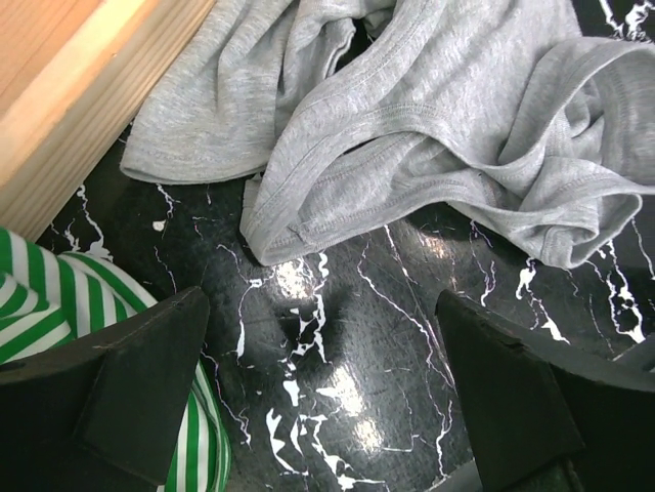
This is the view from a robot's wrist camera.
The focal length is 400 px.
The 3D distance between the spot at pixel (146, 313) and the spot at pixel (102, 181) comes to 12 cm.
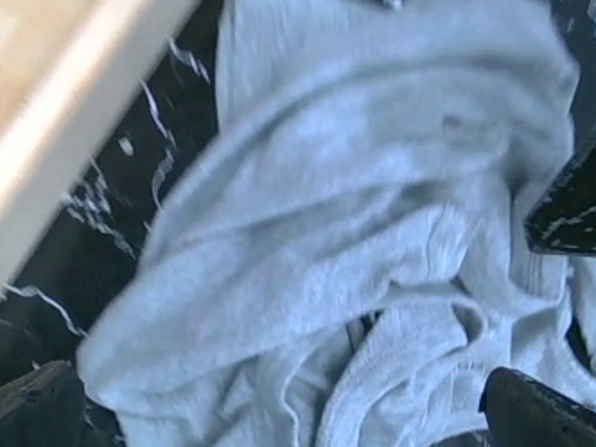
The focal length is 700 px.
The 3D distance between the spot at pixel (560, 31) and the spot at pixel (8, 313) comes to 31 cm.
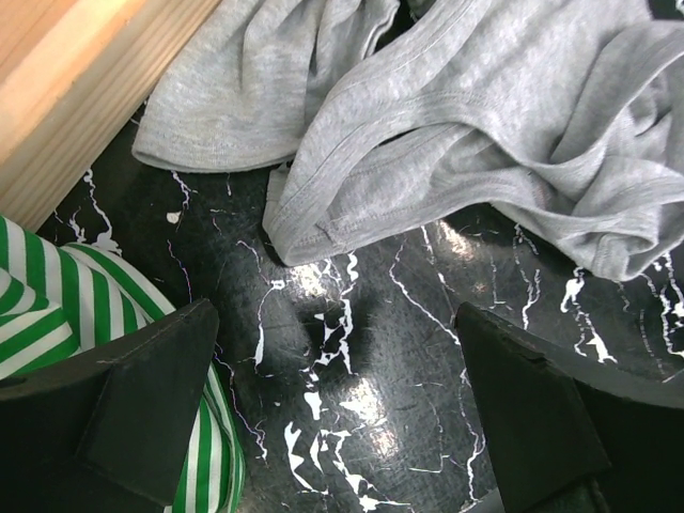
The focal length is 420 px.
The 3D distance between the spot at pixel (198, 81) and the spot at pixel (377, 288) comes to 13 cm.
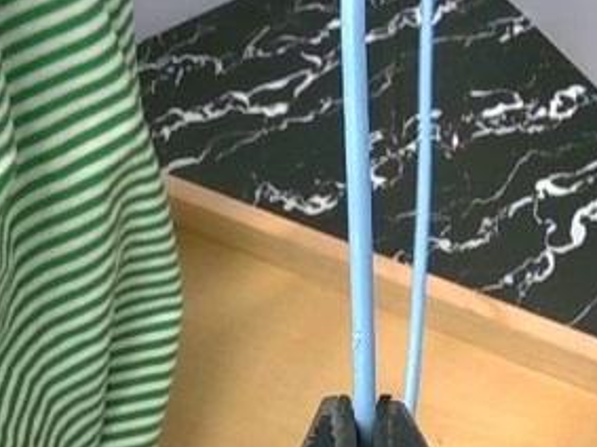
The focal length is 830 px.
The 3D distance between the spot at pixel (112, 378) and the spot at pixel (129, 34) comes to 19 cm.
